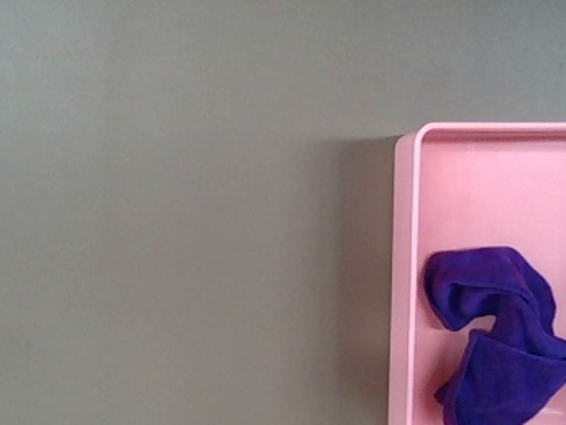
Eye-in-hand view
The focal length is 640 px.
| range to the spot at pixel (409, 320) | 19 in |
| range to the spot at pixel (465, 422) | 22 in |
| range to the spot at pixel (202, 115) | 22 in |
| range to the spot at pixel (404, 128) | 22 in |
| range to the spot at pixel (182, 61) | 21 in |
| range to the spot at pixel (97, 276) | 22 in |
